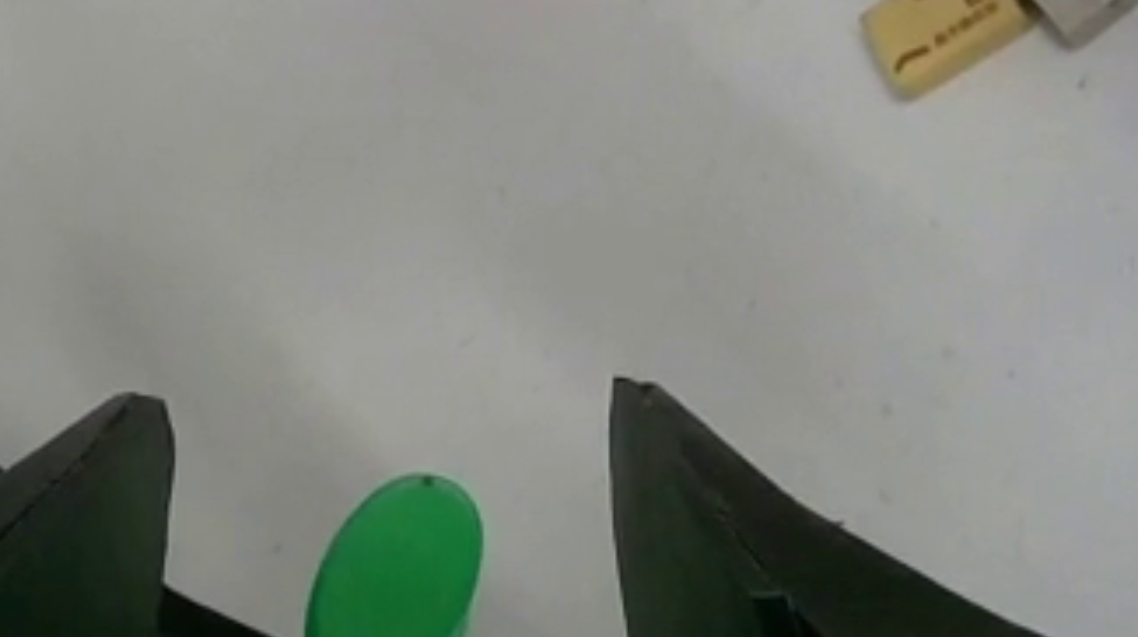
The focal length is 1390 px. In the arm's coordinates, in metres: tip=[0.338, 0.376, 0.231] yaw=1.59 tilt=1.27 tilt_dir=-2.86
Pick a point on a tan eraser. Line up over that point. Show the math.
Tan eraser: pixel (947, 19)
Spot straight below the gripper: (1030, 530)
Error right in the image ≈ 0.003 m
Error up in the image ≈ 0.113 m
Image right, in the arm's axes = (cos(yaw), sin(yaw)) = (cos(1.59), sin(1.59)) = (-0.019, 1.000)
Image up, in the arm's axes = (-sin(yaw), cos(yaw)) = (-1.000, -0.019)
Move = error right × image right + error up × image up = 0.003 × (-0.019, 1.000) + 0.113 × (-1.000, -0.019) = (-0.113, 0.001) m
Goal = tip + move = (0.338, 0.376) + (-0.113, 0.001) = (0.225, 0.377) m
Length of the move = √((-0.113)² + 0.001²) = 0.113 m
Lined up already (within 0.02 m)? 0.113 ≥ 0.02, so no
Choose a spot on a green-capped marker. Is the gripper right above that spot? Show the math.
Green-capped marker: pixel (397, 593)
Spot straight below the gripper: (1030, 530)
Error right in the image ≈ 0.002 m
Error up in the image ≈ -0.018 m
Image right, in the arm's axes = (cos(yaw), sin(yaw)) = (cos(1.59), sin(1.59)) = (-0.019, 1.000)
Image up, in the arm's axes = (-sin(yaw), cos(yaw)) = (-1.000, -0.019)
Move = error right × image right + error up × image up = 0.002 × (-0.019, 1.000) + (-0.018) × (-1.000, -0.019) = (0.018, 0.002) m
Goal = tip + move = (0.338, 0.376) + (0.018, 0.002) = (0.356, 0.378) m
Length of the move = √(0.018² + 0.002²) = 0.018 m
Lined up (within 0.02 m)? 0.018 < 0.02, so yes
